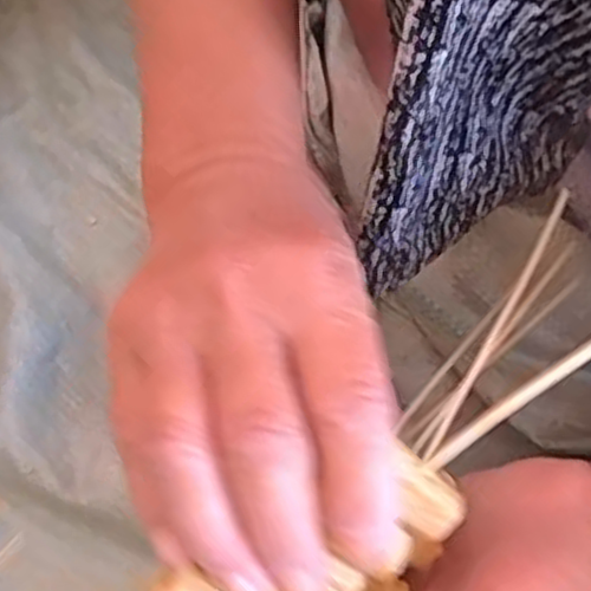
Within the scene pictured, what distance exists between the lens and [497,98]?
34.4cm

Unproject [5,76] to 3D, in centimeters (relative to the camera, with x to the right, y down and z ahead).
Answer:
(-19.4, -14.5, 56.6)

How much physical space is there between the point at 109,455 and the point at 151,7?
0.25 meters

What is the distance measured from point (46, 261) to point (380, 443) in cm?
34.8

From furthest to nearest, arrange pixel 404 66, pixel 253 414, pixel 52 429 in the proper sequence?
1. pixel 52 429
2. pixel 404 66
3. pixel 253 414

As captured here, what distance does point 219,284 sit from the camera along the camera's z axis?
0.23 m

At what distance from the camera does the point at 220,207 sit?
0.27m

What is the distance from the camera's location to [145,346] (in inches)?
9.27

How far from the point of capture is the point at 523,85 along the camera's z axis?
34.5cm

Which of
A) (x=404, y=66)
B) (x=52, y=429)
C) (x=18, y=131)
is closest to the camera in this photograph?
(x=404, y=66)

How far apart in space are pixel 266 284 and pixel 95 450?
0.27m

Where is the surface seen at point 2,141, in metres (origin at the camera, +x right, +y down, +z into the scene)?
(-0.189, -0.099, 0.544)

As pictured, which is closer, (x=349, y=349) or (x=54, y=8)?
(x=349, y=349)

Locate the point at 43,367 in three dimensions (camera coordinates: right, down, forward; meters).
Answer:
(-0.147, 0.041, 0.479)

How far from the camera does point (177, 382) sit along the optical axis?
8.75 inches

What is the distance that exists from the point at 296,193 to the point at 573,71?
0.404 ft

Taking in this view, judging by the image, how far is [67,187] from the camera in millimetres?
542

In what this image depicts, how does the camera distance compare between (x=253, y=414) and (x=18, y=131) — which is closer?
(x=253, y=414)

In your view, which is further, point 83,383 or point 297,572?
point 83,383

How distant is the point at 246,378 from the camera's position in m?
0.22

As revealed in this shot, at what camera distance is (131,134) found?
0.56m

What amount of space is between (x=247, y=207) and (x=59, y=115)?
1.132 feet

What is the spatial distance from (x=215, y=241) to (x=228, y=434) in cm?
6.2
